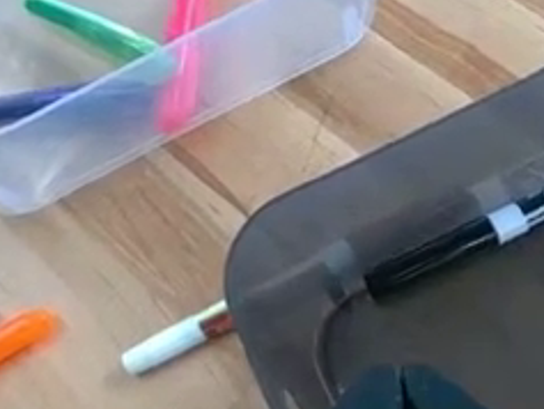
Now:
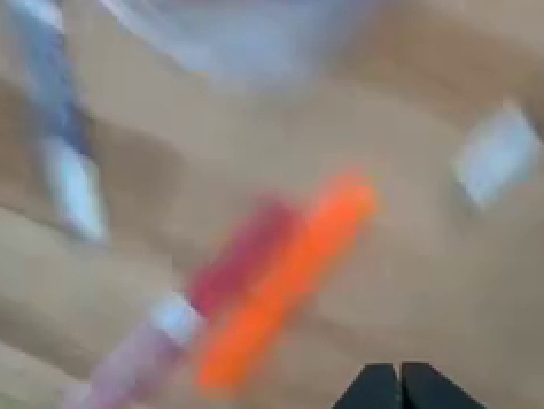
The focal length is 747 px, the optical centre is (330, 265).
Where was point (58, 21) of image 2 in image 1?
out of view
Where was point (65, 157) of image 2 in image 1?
out of view
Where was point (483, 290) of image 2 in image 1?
out of view
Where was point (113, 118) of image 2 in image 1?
out of view
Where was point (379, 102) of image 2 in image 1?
[94, 251]
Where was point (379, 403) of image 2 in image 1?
on the gripper
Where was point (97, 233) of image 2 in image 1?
out of view
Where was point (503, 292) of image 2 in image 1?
out of view
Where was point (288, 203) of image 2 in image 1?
out of view
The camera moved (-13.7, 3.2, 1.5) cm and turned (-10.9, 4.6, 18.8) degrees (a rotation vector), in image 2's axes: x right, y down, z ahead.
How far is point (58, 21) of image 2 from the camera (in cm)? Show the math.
Same point in image 1: out of view, so can't triangulate
Depth by eye ≈ 27.4 cm
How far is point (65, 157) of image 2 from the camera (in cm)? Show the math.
Same point in image 1: out of view, so can't triangulate
Depth by eye ≈ 26.4 cm
